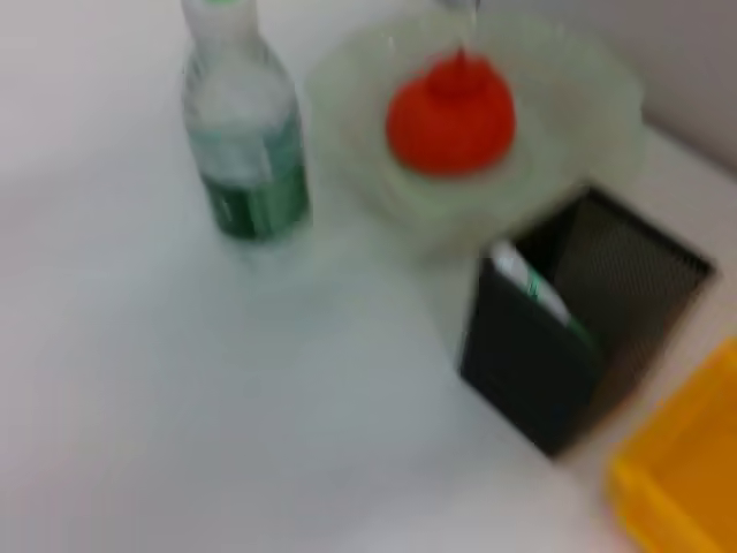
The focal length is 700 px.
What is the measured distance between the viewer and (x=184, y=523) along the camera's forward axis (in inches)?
13.66

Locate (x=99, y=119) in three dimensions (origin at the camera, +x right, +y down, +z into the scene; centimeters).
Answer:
(-21.8, -12.5, 55.4)

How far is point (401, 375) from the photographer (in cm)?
39.7

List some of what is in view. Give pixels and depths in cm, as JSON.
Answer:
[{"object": "pen holder", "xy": [576, 334], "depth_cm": 27.8}, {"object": "bottle", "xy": [243, 151], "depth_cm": 35.1}, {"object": "trash can", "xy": [685, 497], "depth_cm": 34.6}]

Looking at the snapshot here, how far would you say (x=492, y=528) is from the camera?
341 mm

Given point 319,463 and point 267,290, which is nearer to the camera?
point 319,463

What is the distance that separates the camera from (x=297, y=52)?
2.008 ft

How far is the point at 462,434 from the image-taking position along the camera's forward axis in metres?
0.373

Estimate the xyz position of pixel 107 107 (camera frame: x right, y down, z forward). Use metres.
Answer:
(-0.215, -0.137, 0.564)

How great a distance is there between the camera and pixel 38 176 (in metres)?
0.511

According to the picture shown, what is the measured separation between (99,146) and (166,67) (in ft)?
0.357

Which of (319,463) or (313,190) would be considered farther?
(313,190)

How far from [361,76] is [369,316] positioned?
0.597ft

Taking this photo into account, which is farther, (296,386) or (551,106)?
(551,106)

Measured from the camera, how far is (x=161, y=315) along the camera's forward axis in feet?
1.408

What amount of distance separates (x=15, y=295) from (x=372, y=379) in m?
0.233

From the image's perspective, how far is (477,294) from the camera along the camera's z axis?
315 millimetres

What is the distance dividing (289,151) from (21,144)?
0.283 metres
